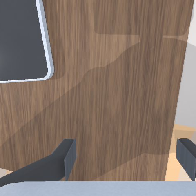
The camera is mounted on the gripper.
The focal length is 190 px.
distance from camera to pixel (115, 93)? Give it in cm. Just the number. 15.9
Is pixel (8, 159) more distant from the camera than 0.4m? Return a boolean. False
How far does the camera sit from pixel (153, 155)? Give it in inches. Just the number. 6.4
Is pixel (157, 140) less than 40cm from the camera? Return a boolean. True
